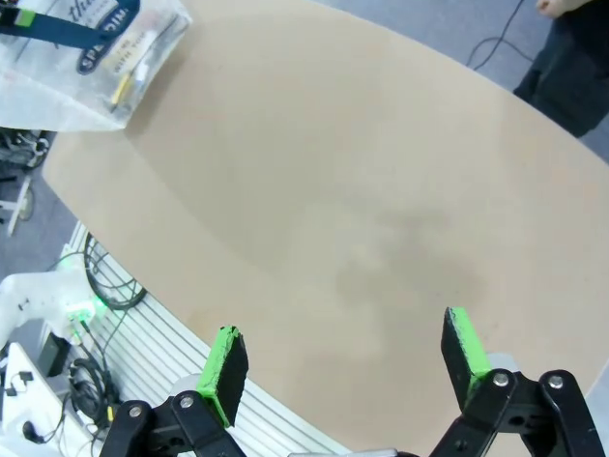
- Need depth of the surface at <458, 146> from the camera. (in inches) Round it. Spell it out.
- nineteen inches
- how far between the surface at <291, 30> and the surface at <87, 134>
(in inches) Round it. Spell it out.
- nineteen inches
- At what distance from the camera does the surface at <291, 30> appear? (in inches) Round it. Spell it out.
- twenty-two inches
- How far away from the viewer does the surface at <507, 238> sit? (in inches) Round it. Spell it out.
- eighteen inches
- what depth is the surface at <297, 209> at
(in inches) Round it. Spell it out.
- twenty-one inches
